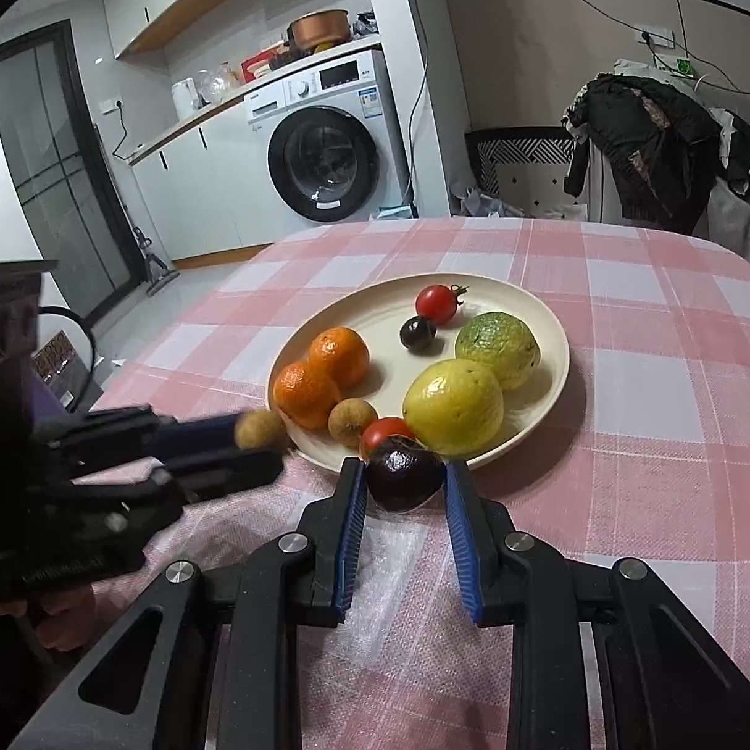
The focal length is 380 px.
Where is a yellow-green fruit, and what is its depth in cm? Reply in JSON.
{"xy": [452, 405], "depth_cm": 18.8}
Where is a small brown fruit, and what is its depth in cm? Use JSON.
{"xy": [353, 416], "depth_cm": 22.2}
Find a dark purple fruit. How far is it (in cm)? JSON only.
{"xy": [404, 475], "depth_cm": 11.9}
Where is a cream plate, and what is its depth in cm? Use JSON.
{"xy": [377, 310], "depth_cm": 33.0}
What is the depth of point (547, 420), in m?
0.226
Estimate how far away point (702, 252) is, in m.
0.355
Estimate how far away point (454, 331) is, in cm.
29.8
